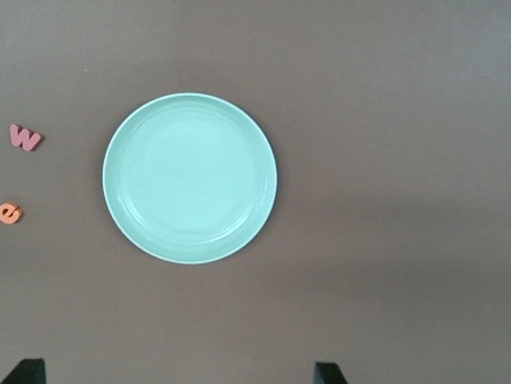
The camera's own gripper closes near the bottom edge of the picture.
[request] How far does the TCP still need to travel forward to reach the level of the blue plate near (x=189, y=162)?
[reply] 15.0 inches
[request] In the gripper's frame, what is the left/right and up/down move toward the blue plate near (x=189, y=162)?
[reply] 0.6 inches left and 2.6 inches up
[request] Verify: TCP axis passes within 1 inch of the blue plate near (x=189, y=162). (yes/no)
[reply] No
